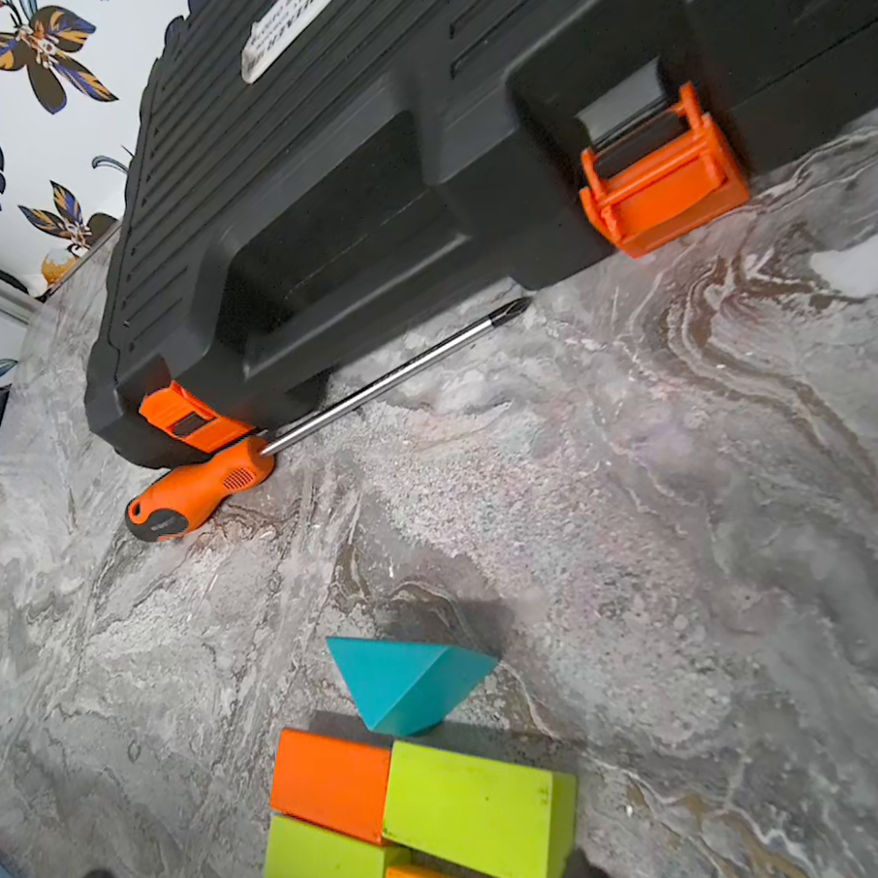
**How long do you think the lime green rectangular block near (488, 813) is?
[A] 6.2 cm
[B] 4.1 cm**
A

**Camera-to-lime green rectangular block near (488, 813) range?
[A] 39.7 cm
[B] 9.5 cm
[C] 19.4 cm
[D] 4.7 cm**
C

